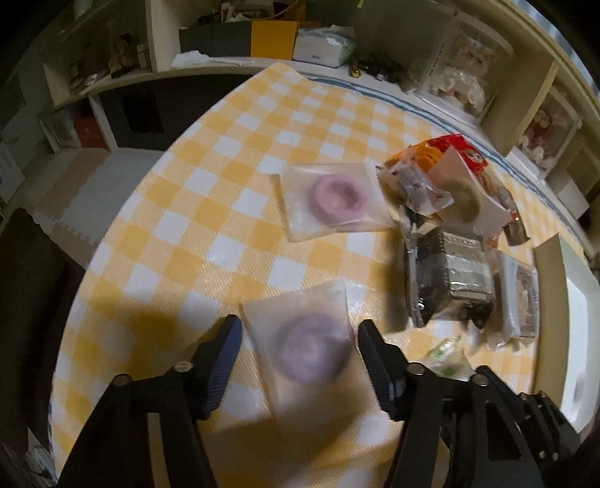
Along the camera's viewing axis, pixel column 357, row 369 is 143 millimeters out.
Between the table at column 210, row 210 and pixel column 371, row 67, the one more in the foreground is the table at column 210, row 210.
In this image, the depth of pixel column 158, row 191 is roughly 165 millimeters.
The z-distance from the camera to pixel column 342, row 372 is 141 millimeters.
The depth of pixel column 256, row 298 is 151 millimeters.
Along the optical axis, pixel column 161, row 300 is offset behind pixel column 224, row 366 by 43 millimeters.
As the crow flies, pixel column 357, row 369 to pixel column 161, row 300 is 134 millimeters.
